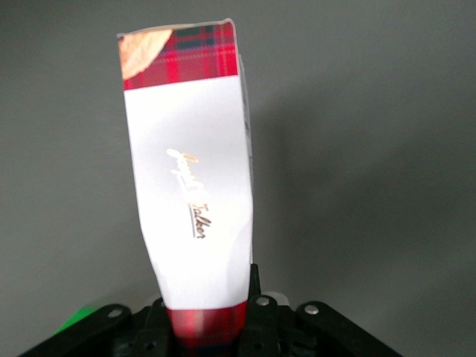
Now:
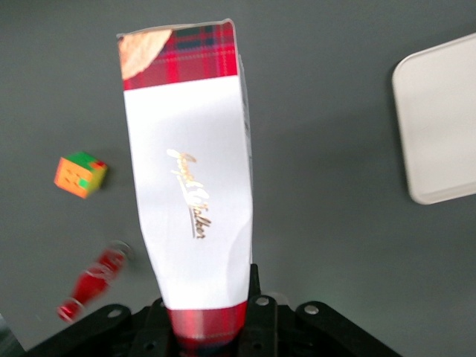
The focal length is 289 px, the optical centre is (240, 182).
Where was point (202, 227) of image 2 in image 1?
moved
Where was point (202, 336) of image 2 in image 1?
moved
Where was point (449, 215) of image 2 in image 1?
out of view
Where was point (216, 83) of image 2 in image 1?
moved
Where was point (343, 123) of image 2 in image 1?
out of view
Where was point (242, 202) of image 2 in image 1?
moved
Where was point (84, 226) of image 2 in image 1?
out of view
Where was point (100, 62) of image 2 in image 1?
[51, 160]
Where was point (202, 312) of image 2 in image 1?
moved
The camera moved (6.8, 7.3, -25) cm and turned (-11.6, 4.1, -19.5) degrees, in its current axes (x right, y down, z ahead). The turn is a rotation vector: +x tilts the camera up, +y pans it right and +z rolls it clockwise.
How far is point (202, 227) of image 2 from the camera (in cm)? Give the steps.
In image 1: it moved, so can't triangulate
Estimated depth: about 9.2 cm
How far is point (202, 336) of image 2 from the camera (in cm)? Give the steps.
In image 1: it moved, so can't triangulate
Estimated depth: about 9.3 cm
